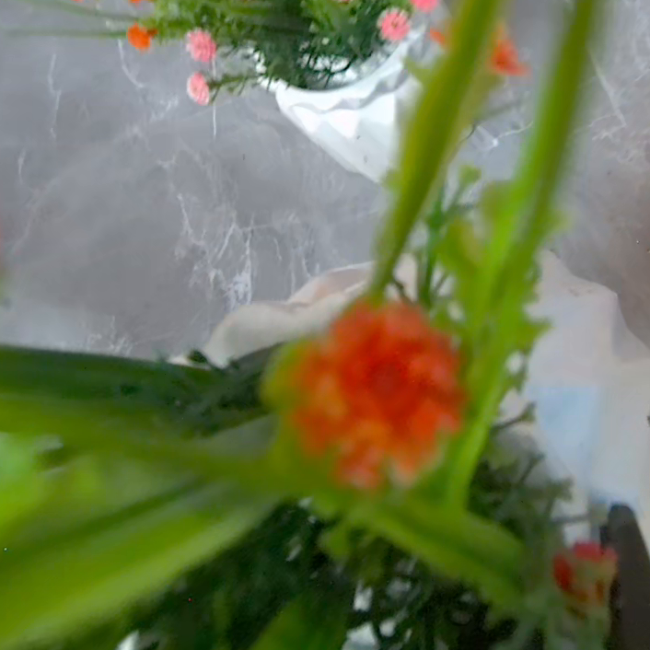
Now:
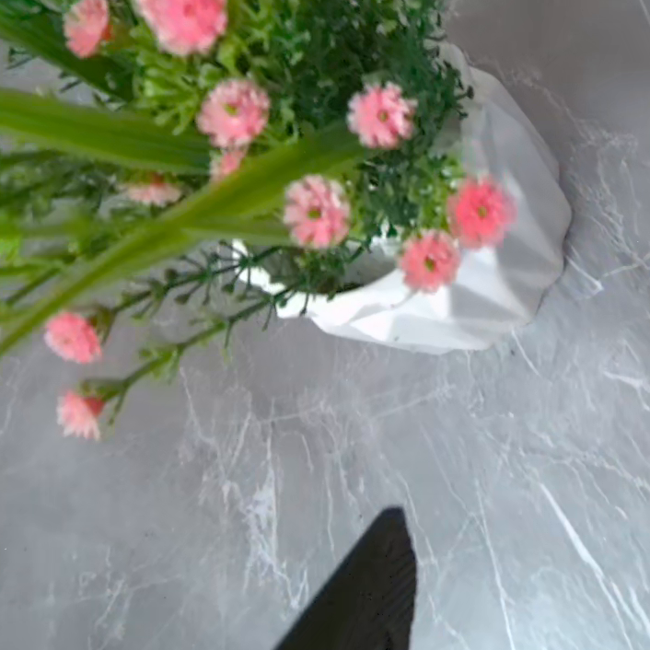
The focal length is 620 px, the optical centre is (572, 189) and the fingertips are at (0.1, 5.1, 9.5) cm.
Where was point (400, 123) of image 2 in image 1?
out of view
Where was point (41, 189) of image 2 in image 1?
out of view
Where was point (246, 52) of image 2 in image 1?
out of view
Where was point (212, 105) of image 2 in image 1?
out of view
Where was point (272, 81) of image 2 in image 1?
out of view
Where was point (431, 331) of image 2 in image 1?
[381, 143]
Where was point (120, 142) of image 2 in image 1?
out of view
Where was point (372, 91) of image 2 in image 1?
out of view
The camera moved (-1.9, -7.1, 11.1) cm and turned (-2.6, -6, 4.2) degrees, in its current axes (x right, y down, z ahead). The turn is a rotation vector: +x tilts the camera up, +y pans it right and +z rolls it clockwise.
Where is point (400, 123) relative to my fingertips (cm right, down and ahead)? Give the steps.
In image 1: out of view, so can't triangulate
Depth by eye ≈ 10.6 cm
Right of the camera = (x - centre x) * depth / focal length = (400 - 572) * 10.6 / 620 = -2.9 cm
Down from the camera = (y - centre y) * depth / focal length = (123 - 189) * 10.6 / 620 = -1.1 cm
From the fingertips = (right, down, depth) - fingertips = (-2.9, -1.1, 10.6) - (0.1, 5.1, 9.5) = (-3.0, -6.2, 1.1) cm
Between the fingers? no
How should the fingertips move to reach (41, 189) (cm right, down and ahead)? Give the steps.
In image 1: out of view, so can't triangulate
Depth by eye ≈ 11.3 cm
Right of the camera = (x - centre x) * depth / focal length = (41 - 572) * 11.3 / 620 = -9.7 cm
Down from the camera = (y - centre y) * depth / focal length = (189 - 189) * 11.3 / 620 = 0.0 cm
From the fingertips = (right, down, depth) - fingertips = (-9.7, 0.0, 11.3) - (0.1, 5.1, 9.5) = (-9.8, -5.1, 1.8) cm
Between the fingers? no
